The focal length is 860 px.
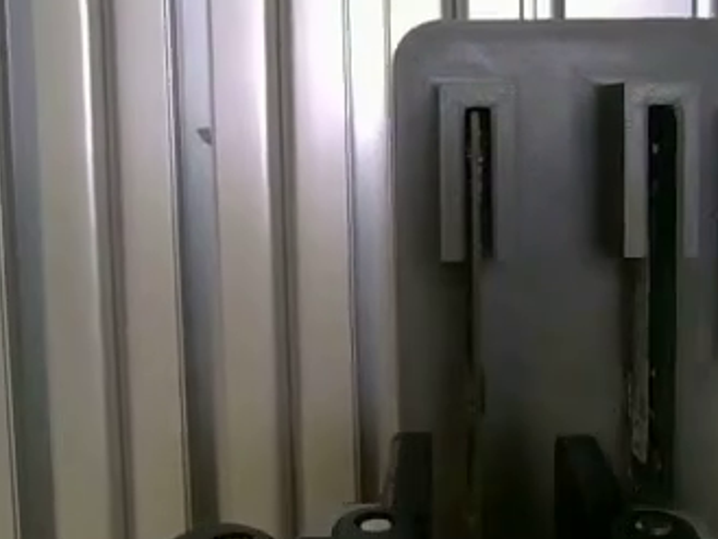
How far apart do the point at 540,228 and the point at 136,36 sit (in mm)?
101

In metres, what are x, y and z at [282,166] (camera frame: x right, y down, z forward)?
(-0.017, -0.024, 0.198)

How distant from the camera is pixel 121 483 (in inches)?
8.28

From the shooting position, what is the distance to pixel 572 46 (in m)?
0.182

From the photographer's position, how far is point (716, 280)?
18.7cm

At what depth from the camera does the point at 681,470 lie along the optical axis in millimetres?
194

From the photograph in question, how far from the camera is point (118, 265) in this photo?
20.3 cm

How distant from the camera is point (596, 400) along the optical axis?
0.634 ft

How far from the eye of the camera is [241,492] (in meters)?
0.209

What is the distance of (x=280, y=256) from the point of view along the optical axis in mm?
201

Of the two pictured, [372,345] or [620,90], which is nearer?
[620,90]

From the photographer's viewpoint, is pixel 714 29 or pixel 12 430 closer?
pixel 714 29

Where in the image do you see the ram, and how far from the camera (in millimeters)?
(479, 188), 167 millimeters

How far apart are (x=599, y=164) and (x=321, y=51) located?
0.221 ft

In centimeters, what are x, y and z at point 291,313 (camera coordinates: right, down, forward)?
(-1.5, 1.0, 20.3)

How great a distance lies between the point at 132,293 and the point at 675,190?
0.401 ft

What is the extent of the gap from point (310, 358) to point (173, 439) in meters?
0.037
